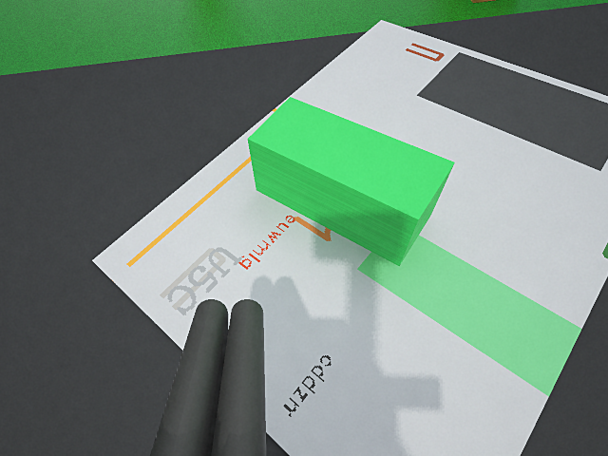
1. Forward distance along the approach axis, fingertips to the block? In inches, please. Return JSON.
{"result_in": 3}
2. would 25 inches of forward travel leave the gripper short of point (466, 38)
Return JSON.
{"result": false}
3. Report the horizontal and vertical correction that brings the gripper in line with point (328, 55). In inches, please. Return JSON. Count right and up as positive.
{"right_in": 3, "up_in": 5}
